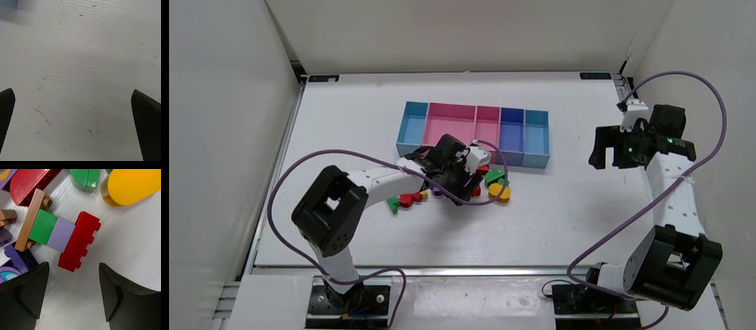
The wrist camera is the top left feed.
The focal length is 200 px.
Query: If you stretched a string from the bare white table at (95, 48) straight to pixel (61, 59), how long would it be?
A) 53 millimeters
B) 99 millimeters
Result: A)
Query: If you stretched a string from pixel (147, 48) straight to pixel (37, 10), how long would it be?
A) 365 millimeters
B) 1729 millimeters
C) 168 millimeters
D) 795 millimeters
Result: C)
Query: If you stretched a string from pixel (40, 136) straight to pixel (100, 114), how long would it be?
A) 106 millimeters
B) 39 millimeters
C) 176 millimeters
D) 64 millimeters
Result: A)
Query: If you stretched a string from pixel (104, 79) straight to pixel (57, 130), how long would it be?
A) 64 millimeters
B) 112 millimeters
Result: B)
